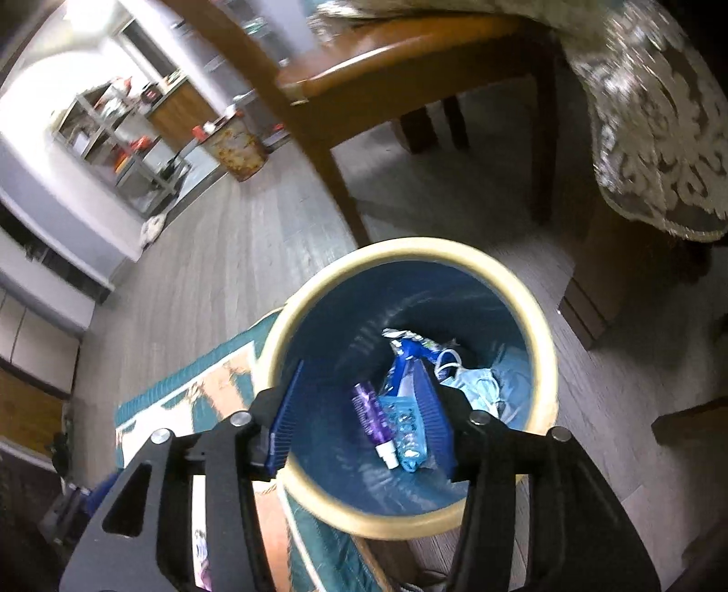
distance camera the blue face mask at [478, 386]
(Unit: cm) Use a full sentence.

The camera is separated from the blue face mask at [478, 386] by 35.4 centimetres.

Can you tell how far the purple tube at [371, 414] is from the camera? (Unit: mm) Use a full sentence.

The purple tube at [371, 414] has a depth from the camera of 352 millimetres.

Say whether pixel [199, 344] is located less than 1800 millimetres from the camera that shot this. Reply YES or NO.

YES

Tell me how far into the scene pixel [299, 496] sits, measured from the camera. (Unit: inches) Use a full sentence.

The estimated depth of pixel [299, 496] from the camera is 7.3 inches.

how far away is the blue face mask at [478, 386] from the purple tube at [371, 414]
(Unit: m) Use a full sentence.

As the crow flies, the purple tube at [371, 414] to the blue face mask at [478, 386] is 0.154 metres.

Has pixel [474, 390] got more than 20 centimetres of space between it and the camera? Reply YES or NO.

YES

